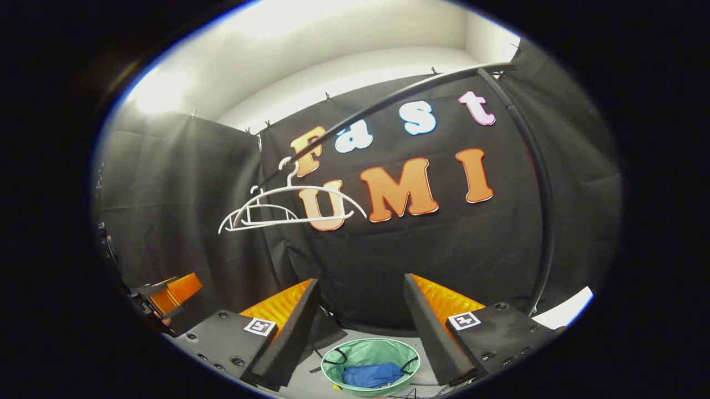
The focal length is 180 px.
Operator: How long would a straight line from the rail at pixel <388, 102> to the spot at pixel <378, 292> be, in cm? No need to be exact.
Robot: 114 centimetres
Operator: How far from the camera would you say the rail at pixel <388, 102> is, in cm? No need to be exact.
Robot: 25 centimetres
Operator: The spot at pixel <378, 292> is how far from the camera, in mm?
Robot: 1009 millimetres
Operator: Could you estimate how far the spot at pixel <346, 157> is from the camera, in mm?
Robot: 1071 millimetres
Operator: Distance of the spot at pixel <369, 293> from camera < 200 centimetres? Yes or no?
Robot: Yes
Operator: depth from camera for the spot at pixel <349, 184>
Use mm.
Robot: 1075 millimetres
